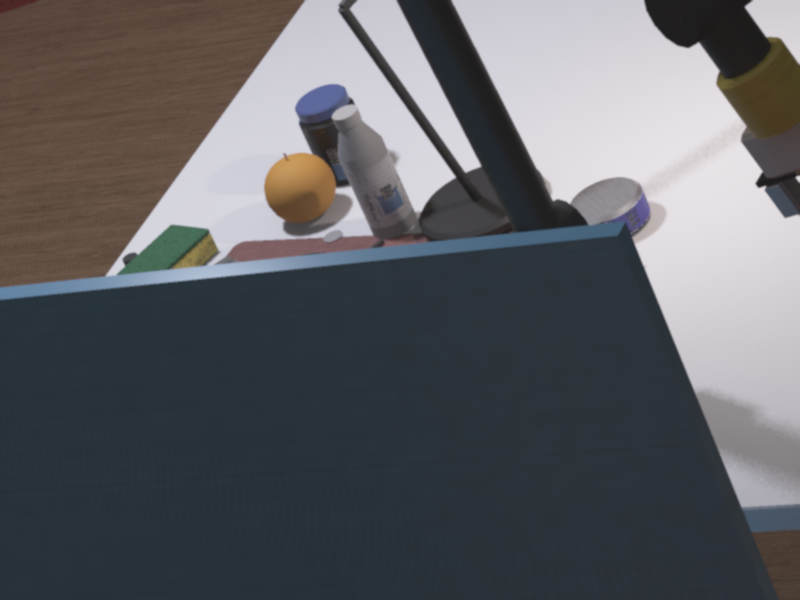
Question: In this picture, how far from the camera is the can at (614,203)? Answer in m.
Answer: roughly 3.66 metres

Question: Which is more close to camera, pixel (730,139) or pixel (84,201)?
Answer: pixel (730,139)

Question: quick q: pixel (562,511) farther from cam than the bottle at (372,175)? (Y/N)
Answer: N

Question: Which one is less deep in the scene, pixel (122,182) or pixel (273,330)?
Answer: pixel (273,330)

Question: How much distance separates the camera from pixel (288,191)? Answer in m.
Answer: roughly 3.91 metres

